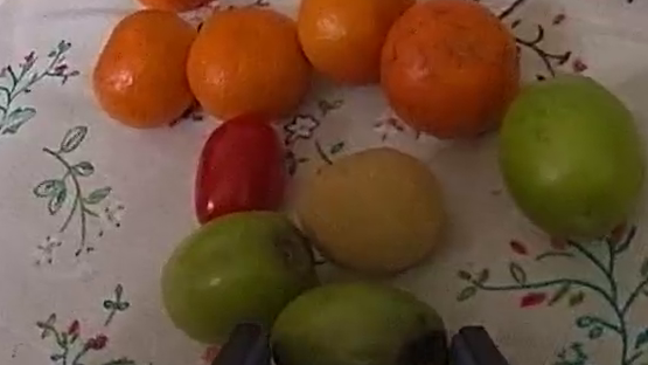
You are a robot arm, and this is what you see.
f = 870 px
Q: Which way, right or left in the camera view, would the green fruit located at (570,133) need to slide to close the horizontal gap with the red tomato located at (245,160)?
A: left
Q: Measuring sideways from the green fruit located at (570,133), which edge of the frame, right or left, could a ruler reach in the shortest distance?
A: right
